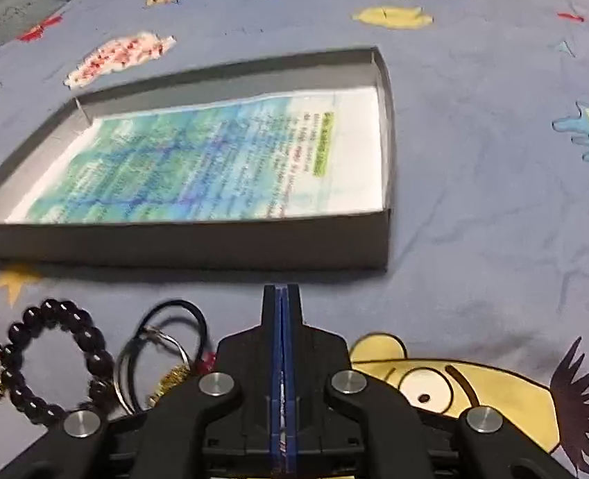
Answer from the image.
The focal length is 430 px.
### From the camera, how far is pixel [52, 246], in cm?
22.4 centimeters.

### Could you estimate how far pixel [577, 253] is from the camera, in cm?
18.8 centimeters.

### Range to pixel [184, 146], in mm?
313 millimeters.

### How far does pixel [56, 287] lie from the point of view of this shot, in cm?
23.4 centimeters.

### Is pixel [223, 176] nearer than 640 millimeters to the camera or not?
Yes.

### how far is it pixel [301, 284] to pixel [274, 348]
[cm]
10.2 centimeters.

